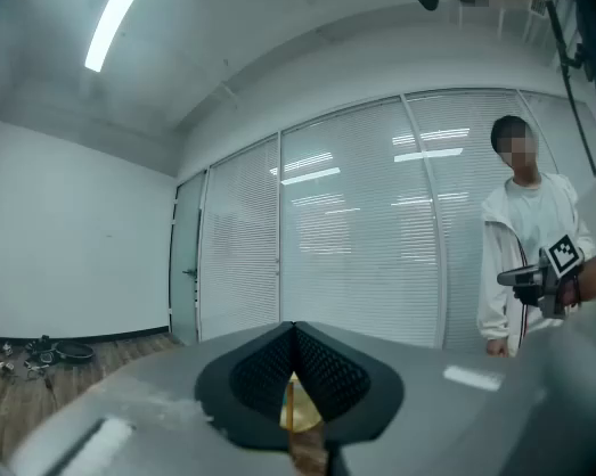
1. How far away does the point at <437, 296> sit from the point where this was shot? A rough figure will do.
Somewhere near 3 feet.
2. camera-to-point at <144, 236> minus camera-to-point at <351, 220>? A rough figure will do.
Just about 3 feet.
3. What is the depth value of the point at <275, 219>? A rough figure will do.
Maybe 5 feet.
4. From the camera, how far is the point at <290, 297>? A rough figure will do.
I'd say 4 feet.
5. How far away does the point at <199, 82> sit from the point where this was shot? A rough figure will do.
Roughly 5 feet.
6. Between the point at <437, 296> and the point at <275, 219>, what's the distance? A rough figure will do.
They're about 4 feet apart.
